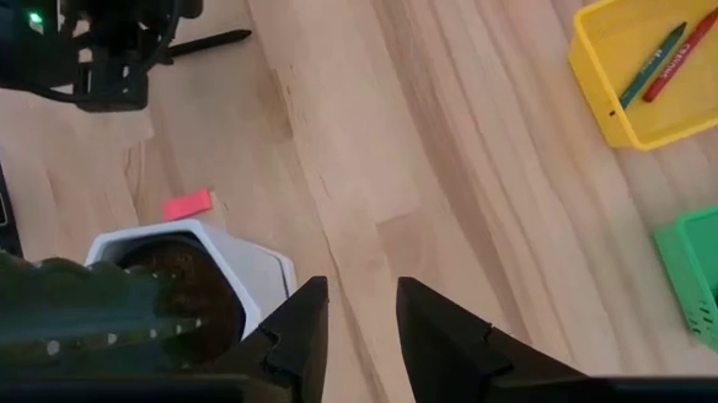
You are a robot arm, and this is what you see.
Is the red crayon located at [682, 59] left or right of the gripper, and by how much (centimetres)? right: 27.5
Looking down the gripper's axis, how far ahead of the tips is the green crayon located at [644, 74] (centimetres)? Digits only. 25.0
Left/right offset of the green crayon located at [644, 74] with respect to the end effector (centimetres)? right: 24.8
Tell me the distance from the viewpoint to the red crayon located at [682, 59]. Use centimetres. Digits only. 31.9
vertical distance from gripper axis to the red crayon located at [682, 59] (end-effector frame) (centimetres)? up: 6.8
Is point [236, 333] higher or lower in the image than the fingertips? lower
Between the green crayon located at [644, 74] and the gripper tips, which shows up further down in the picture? the gripper tips
